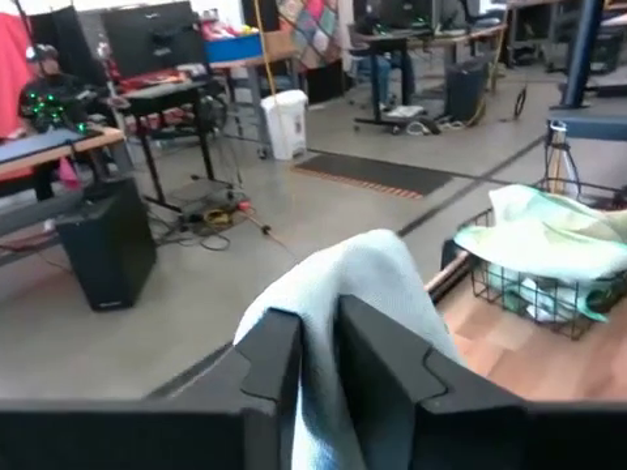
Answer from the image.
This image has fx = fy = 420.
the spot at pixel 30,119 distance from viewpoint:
281.6 cm
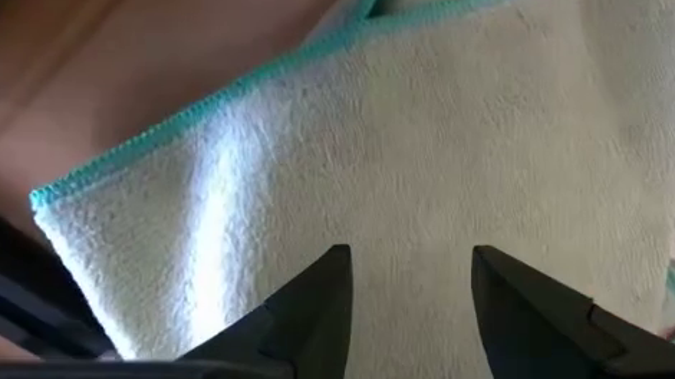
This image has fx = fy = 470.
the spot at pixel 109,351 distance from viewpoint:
16.7 cm
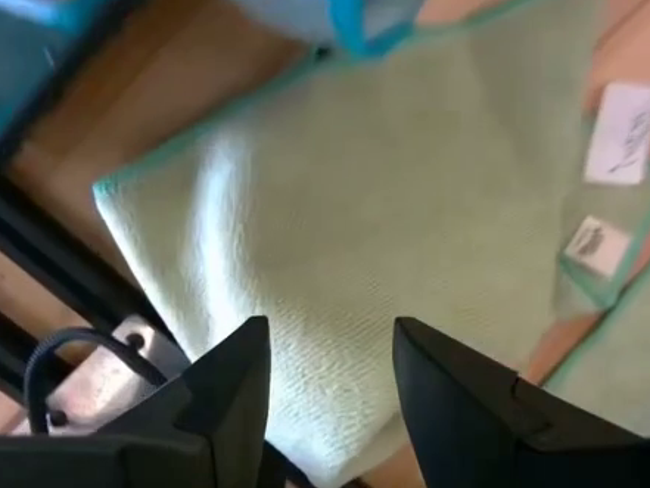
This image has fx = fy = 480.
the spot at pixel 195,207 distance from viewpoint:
18.3 cm
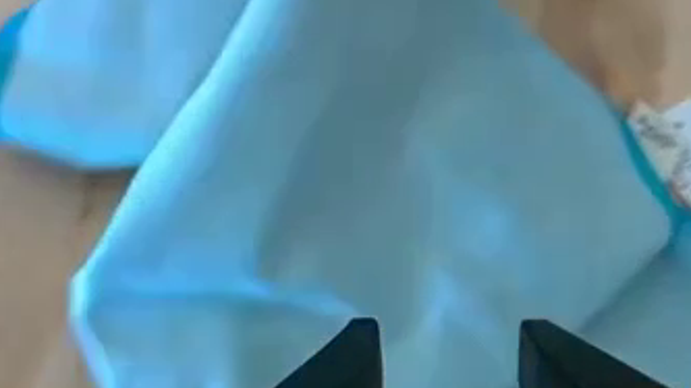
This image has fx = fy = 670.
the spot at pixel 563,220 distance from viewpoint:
20.3 cm
